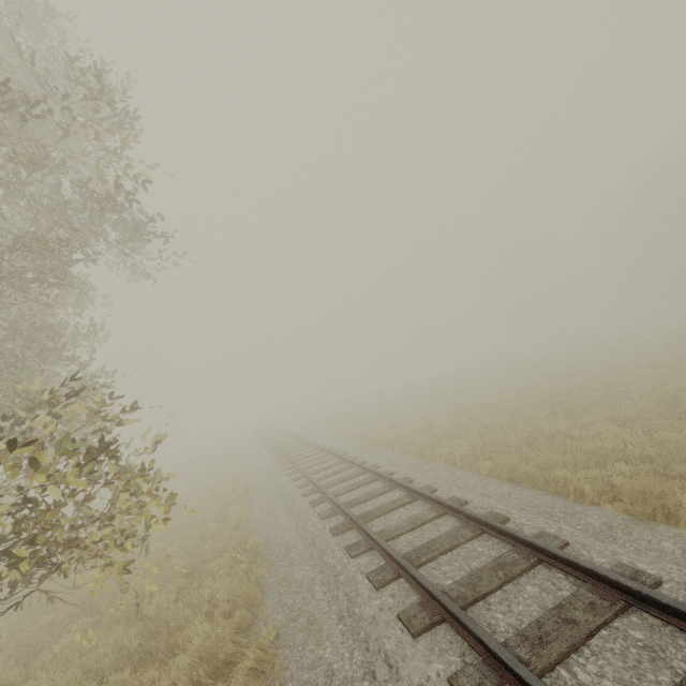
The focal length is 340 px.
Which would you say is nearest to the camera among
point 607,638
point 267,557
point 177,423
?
point 607,638

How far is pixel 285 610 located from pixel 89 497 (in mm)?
3319

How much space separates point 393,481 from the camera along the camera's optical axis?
8.66 metres

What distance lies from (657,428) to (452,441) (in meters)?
5.97

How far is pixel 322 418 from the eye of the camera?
1294 inches

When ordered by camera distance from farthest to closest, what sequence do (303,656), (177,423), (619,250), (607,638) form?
(177,423) → (619,250) → (303,656) → (607,638)

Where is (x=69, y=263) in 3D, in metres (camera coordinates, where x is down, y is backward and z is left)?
(-1.78, -7.64, 6.10)

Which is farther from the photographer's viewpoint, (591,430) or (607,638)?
(591,430)

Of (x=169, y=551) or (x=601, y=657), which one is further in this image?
(x=169, y=551)

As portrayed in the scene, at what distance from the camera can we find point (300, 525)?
26.9ft

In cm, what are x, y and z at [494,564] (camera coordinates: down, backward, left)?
(298, -462, -204)

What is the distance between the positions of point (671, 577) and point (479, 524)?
2.38m

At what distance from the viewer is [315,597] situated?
5352 millimetres

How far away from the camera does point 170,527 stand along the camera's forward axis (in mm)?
11523

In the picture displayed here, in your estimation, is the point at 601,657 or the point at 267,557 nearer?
the point at 601,657

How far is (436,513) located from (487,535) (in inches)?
47.0

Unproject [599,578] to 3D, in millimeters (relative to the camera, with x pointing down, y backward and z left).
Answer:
(2592, -3779, -2829)

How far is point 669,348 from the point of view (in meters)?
17.6

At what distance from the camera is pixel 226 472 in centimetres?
1858

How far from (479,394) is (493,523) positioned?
17957 millimetres

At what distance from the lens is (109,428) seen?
486 centimetres
